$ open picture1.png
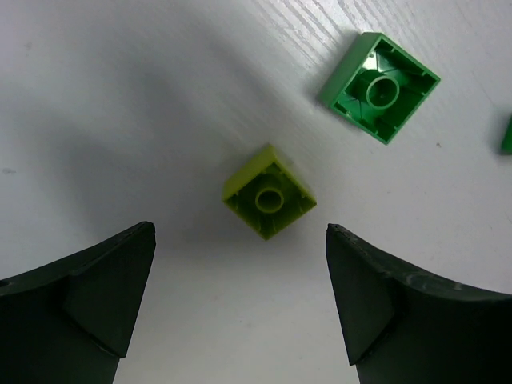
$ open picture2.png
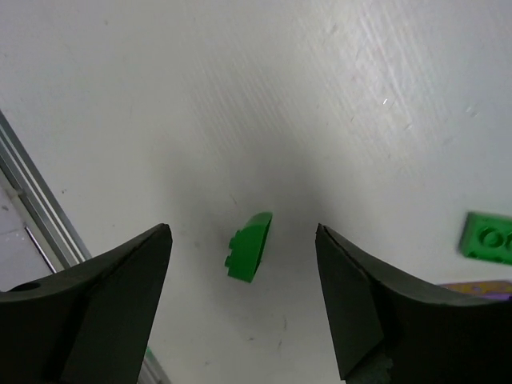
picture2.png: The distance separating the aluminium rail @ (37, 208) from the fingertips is twenty-five centimetres.
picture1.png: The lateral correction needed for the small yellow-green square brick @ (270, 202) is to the right.
